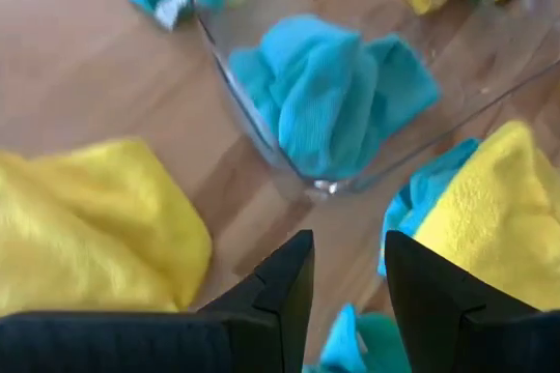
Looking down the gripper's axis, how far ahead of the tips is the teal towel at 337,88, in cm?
16.4 centimetres
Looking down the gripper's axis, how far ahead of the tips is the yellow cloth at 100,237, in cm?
10.3 centimetres
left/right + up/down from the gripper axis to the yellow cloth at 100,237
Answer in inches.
left: 6.3 inches; down: 2.0 inches
